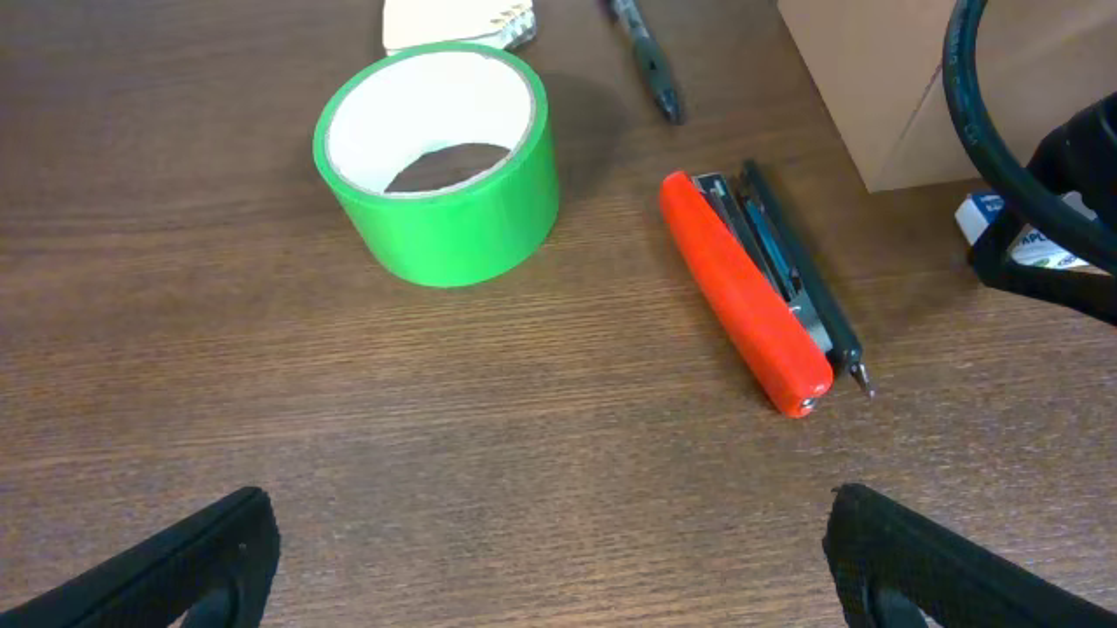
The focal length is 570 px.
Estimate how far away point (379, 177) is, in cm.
24.8
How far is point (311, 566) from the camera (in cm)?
18.3
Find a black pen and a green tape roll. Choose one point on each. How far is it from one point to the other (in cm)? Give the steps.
Black pen: at (669, 110), depth ≈ 26.4 cm
Green tape roll: at (451, 95), depth ≈ 24.6 cm
Offset across the image ≈ 9.8 cm
Depth offset = 26.4 - 24.6 = 1.8 cm
Straight-line distance = √(offset across the image² + depth offset²) = √(9.8² + 1.8²) = 10.0 cm
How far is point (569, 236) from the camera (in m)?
0.239
